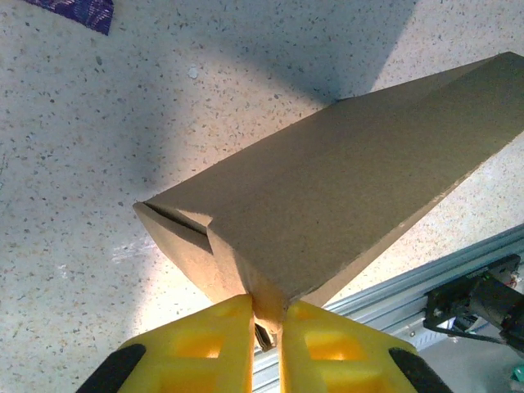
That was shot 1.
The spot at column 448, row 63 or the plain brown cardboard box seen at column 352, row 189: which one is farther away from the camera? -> spot at column 448, row 63
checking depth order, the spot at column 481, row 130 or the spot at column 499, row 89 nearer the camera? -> spot at column 481, row 130
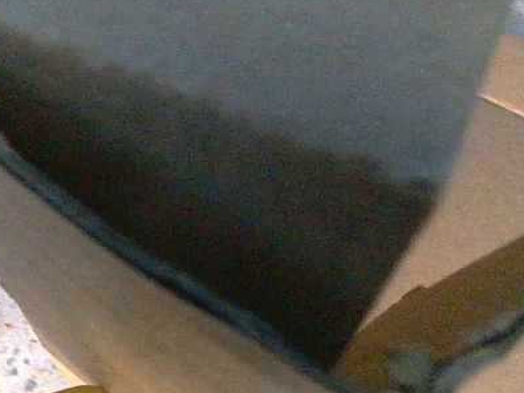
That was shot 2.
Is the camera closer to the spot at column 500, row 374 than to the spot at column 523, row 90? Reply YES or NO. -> YES
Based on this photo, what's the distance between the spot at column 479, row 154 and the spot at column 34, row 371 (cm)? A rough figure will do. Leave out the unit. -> 19
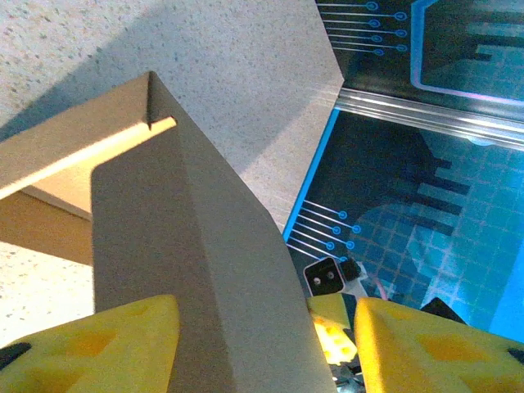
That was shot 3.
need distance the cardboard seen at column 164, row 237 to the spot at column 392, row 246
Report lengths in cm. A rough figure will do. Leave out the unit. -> 61
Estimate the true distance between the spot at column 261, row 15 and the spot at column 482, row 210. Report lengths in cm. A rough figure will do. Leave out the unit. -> 53
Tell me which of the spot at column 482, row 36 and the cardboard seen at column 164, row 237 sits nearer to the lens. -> cardboard seen at column 164, row 237
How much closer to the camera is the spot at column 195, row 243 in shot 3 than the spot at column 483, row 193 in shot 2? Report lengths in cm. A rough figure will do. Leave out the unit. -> 9
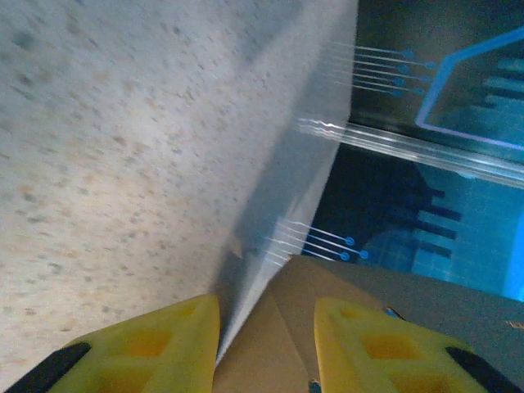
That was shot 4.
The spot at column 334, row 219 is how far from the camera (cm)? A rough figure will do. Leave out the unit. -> 76
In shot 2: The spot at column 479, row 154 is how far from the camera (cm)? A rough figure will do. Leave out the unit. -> 23
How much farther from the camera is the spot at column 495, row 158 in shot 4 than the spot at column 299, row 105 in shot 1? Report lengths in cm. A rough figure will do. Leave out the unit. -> 40
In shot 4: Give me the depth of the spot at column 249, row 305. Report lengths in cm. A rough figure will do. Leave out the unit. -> 40
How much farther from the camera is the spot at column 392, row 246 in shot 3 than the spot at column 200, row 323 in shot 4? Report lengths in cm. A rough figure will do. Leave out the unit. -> 58
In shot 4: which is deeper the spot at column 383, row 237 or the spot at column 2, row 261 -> spot at column 383, row 237
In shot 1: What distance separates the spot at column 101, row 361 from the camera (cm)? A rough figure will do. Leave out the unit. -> 29
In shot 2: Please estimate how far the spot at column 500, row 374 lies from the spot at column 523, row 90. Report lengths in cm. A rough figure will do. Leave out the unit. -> 13
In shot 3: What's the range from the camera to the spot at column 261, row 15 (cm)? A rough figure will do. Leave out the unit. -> 39
